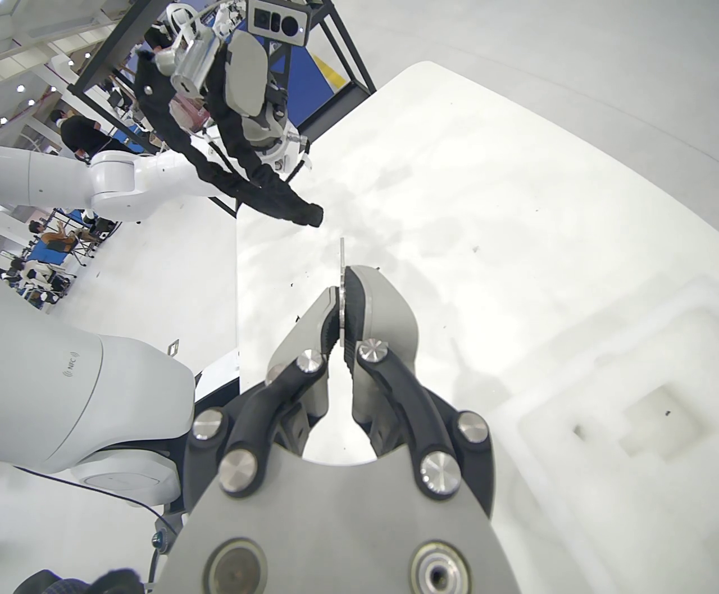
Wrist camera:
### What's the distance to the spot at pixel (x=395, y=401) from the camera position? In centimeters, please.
7.2 cm.

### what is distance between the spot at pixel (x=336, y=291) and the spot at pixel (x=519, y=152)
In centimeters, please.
37.0 cm.

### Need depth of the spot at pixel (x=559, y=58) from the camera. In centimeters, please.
115.0 cm.

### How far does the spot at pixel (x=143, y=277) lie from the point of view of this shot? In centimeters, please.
290.9 cm.

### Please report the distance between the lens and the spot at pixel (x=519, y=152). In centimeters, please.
34.3 cm.

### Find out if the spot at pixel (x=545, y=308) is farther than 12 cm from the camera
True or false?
True.

